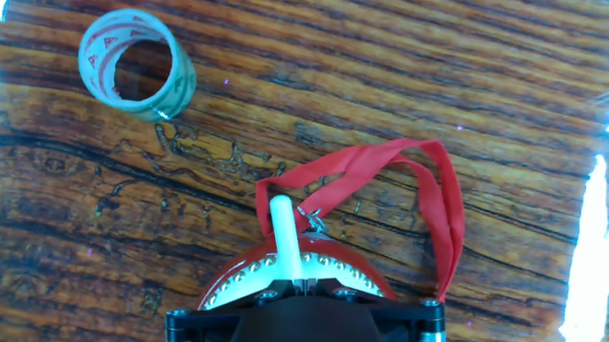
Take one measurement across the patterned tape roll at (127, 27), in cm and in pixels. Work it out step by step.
True size ≈ 8.4 cm
Edges: (117, 107), (160, 21)
Size in pixels = √((160 − 117)² + (107 − 21)²) = 96 px
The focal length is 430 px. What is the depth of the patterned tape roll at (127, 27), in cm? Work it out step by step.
Distance from the camera = focal length × true size ÷ size in pixels = 430 × 8.4 ÷ 96 = 37.6 cm
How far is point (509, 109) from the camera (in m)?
0.44
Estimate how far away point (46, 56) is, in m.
0.43
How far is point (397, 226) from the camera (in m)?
0.43
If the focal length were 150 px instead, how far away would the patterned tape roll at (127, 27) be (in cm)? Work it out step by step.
Distance from the camera = focal length × true size ÷ size in pixels = 150 × 8.4 ÷ 96 = 13.1 cm
